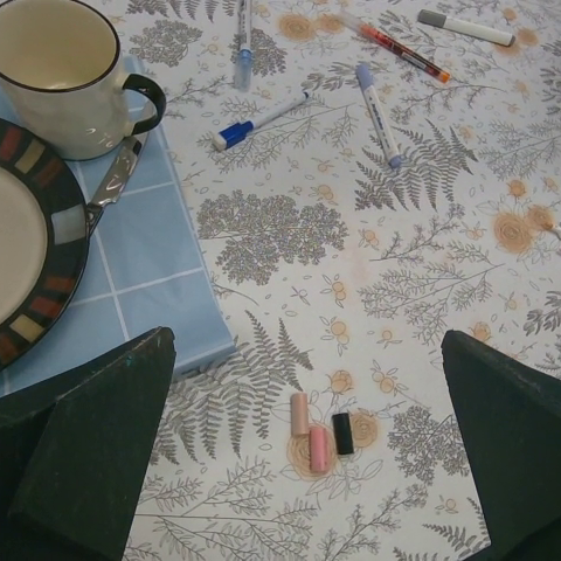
By how much, and which way, is the dark-rimmed plate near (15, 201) off to the side of the gripper?
From here, 225 mm left.
If the hand keeps moving straight where it points, how far until the fingertips are level with the mug?
That'd be 283 mm.
distance gripper fingertips→the pink cap near (317, 435)?
213 mm in a straight line.
Is the mug to your left, gripper-wise? Reply YES or NO.
YES
Quick check: fingertips to the pen near (364, 73), along the approach axis, how far?
Estimated 396 mm.
Is the pen near (364, 73) on the left or right of the gripper as seen in the photo?
Going by the photo, right.
What's the remaining forward stroke to the dark-rimmed plate?
The dark-rimmed plate is 186 mm ahead.
